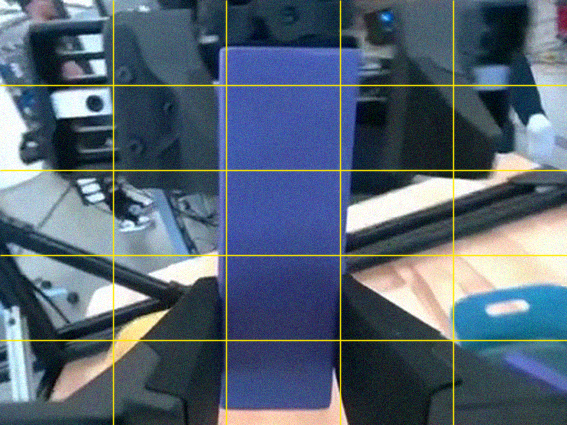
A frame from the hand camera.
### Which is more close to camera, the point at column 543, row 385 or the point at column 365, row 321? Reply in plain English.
Should be the point at column 365, row 321.

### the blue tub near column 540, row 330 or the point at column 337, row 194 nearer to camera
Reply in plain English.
Looks like the point at column 337, row 194.

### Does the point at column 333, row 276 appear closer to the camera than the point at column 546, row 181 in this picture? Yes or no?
Yes

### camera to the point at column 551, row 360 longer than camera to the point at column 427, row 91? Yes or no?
Yes

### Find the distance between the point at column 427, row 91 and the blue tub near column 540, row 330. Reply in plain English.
I get 37.4 cm.

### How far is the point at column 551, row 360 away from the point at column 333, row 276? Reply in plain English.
It's about 40.7 cm.

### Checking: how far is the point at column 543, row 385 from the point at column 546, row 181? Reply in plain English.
Around 35.6 cm, point to point.

